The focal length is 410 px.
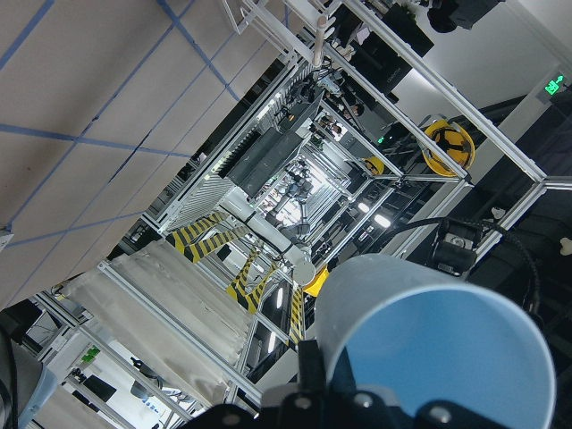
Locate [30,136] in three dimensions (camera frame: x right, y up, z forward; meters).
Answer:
(-0.336, 0.104, 0.540)

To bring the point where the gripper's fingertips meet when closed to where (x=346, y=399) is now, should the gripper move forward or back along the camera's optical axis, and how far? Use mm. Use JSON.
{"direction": "back", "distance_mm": 46}

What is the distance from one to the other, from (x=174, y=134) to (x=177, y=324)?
0.704 metres

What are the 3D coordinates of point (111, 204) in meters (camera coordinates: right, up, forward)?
(-0.440, 0.030, 1.030)

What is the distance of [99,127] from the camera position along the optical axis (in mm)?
678

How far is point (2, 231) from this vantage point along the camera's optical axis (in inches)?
25.50

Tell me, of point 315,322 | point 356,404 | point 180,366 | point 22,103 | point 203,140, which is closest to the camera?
point 356,404

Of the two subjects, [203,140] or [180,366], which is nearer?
[203,140]

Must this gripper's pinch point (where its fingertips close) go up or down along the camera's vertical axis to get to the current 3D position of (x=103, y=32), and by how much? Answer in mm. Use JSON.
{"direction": "up", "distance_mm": 282}

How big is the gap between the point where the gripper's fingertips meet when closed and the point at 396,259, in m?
0.058

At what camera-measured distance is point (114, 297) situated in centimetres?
240.1

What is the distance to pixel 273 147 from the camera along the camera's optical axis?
2.037 meters

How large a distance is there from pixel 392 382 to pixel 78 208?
2.754 feet

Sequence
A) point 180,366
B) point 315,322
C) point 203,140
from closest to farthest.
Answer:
1. point 315,322
2. point 203,140
3. point 180,366

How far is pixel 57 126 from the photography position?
22.58 inches

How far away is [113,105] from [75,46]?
0.184 m

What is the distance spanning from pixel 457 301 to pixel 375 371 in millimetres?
55

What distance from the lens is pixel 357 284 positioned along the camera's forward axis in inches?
6.21

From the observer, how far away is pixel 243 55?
3.371 feet

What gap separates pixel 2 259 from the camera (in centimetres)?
74.2

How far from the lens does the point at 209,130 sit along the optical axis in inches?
50.85

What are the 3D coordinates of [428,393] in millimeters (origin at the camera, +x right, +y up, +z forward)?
(60, -77, 179)

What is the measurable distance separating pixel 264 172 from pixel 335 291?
1884 mm

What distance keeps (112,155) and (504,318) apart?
804 millimetres

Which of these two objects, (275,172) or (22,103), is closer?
(22,103)

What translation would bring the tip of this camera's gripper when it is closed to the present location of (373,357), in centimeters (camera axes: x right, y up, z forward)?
(2.9, -1.2, 4.1)

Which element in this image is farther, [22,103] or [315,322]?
[22,103]
